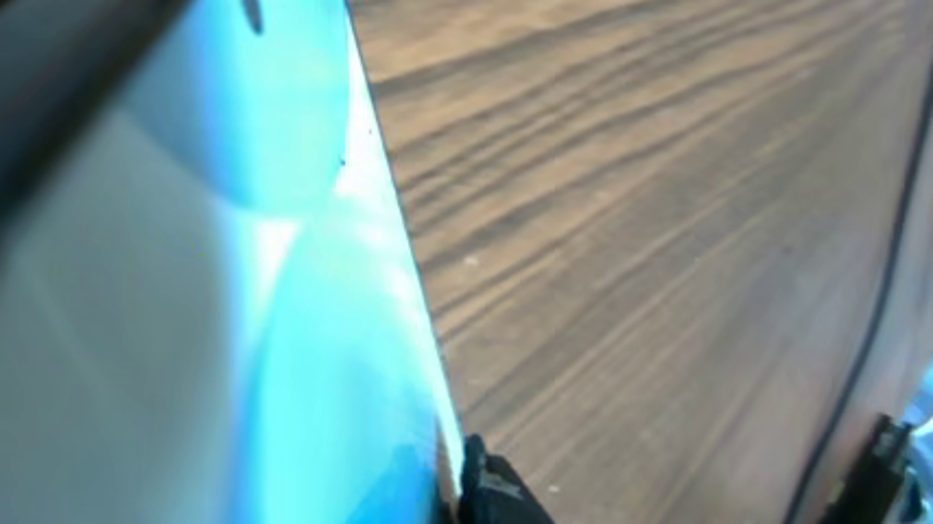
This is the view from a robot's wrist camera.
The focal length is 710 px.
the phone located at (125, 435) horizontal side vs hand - left
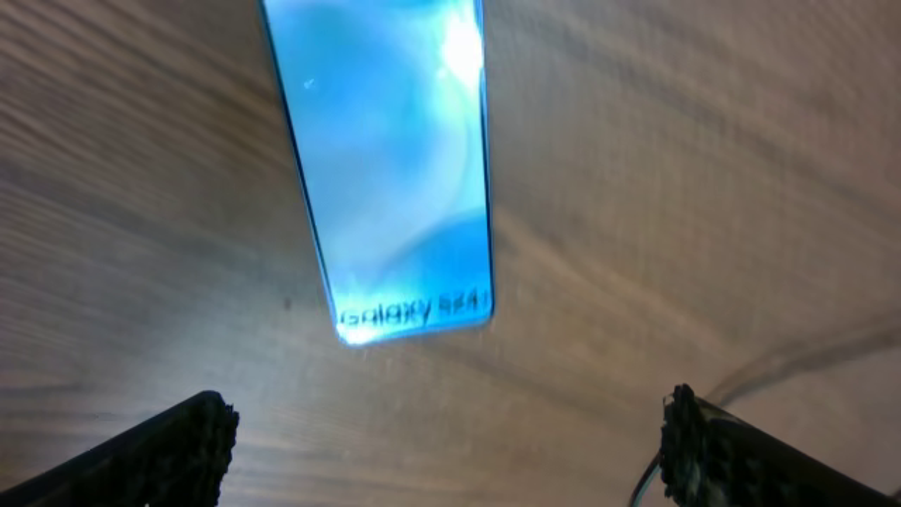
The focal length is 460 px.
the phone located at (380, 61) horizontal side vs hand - left
